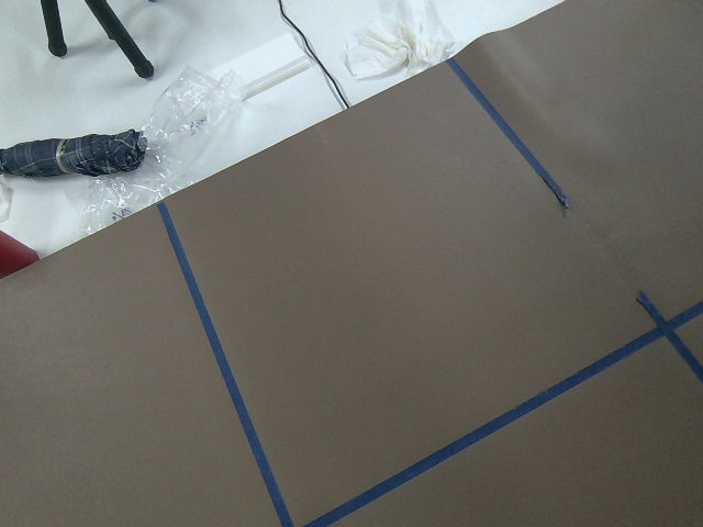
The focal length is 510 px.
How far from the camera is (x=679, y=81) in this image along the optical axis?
0.587 metres

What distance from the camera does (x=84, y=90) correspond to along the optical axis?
82.3cm

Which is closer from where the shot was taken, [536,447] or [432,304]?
[536,447]

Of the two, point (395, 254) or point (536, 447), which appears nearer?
point (536, 447)

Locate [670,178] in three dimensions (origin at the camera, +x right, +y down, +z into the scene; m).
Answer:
(0.340, -0.094, 0.544)

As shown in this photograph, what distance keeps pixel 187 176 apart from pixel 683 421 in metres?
0.655

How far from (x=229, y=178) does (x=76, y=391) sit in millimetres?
284

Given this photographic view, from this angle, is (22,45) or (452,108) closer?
(452,108)

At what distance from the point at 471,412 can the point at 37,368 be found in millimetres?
453

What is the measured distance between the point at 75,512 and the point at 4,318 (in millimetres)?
233

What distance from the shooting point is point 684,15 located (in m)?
0.621

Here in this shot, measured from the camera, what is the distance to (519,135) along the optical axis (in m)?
0.586

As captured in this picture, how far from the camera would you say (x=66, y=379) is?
53.6cm

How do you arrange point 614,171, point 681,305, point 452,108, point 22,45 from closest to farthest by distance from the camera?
point 681,305 → point 614,171 → point 452,108 → point 22,45

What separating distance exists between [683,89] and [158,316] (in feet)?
2.110

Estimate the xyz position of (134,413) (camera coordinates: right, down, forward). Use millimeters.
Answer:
(-219, 148, 514)

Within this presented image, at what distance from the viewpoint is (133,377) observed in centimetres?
52.9

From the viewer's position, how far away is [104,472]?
49.5 cm

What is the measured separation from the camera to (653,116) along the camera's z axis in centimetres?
57.4

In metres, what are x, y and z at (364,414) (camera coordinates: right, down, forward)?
(0.012, 0.142, 0.489)

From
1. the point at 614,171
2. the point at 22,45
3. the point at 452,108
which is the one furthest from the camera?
the point at 22,45

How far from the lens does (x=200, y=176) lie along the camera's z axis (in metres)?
0.729

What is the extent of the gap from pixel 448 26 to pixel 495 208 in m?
0.385
